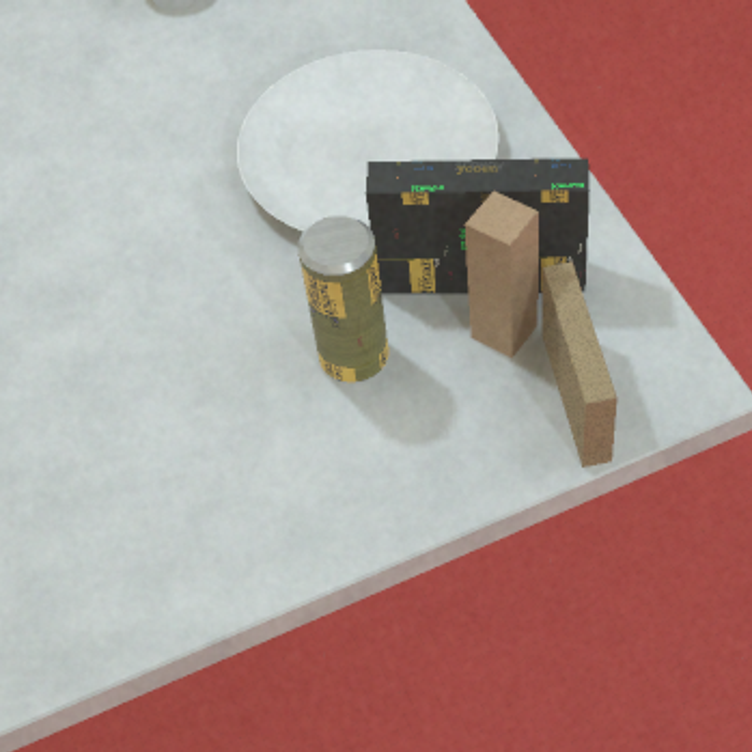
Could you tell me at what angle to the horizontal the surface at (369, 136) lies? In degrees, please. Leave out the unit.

0

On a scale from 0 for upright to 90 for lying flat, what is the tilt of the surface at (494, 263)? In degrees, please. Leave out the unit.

0

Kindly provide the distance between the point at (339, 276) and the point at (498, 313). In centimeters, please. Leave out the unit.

13.6

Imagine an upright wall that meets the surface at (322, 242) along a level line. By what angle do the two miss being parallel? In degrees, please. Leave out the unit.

90

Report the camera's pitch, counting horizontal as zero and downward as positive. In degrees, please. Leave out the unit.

54

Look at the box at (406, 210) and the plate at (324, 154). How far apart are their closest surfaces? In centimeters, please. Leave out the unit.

0.7

